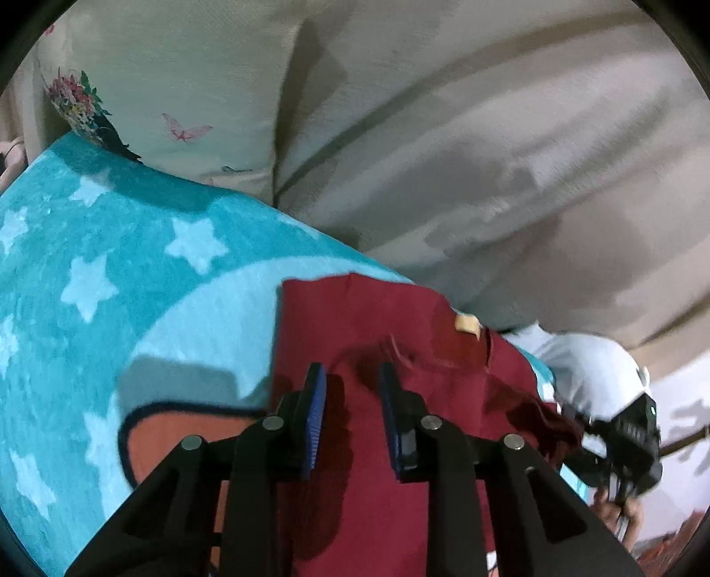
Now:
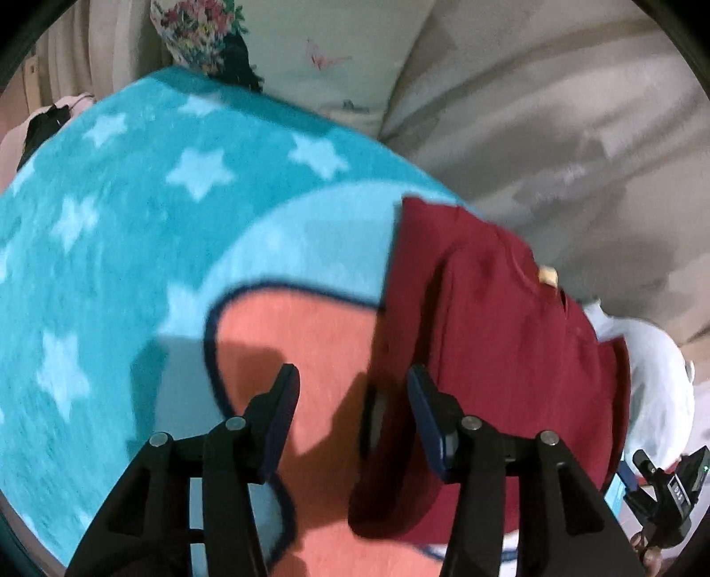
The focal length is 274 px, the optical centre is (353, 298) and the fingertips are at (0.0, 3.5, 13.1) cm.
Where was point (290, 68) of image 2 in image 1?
[158, 144]
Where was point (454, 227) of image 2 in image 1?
[346, 299]
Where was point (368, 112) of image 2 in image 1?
[252, 171]
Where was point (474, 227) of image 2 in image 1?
[372, 291]
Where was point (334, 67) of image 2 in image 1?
[198, 138]
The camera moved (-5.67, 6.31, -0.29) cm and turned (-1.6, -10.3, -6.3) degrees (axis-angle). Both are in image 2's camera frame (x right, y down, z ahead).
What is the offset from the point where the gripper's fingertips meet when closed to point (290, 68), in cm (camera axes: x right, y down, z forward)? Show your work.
Same point in image 1: (158, 144)
Lens distortion: too large to triangulate
Estimated depth ~ 17.7 cm
Right of the camera ~ -5.8 cm
Down from the camera ~ -20.9 cm
From the fingertips = (right, down, depth) - fingertips = (-5.8, -20.9, 17.7) - (0.0, 3.5, 13.1) = (-5.8, -24.4, 4.6) cm
Between the fingers? no
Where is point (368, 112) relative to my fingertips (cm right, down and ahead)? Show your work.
Same point in image 1: (252, 171)
Lens distortion: too large to triangulate
Estimated depth ~ 24.7 cm
Right of the camera ~ 1.6 cm
Down from the camera ~ -20.3 cm
From the fingertips = (right, down, depth) - fingertips = (1.6, -20.3, 24.7) - (0.0, 3.5, 13.1) = (1.6, -23.8, 11.6) cm
Between the fingers? no
